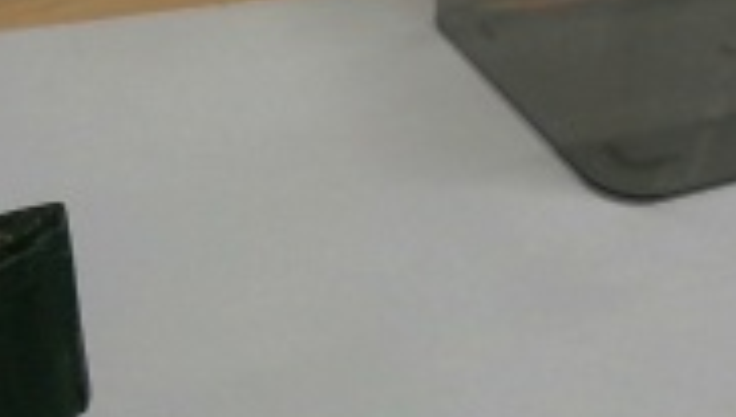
Looking through the camera, the surface at (402,10) is about 0.416m away.
Measured from the camera, the closer of the surface at (115,95) and the surface at (713,317) is the surface at (713,317).
The camera is separated from the surface at (309,289) by 0.263m.
Comparing how far the surface at (277,305) and the surface at (268,34) are from the camera, the farther is the surface at (268,34).
The picture puts the surface at (277,14) at a depth of 0.413m.
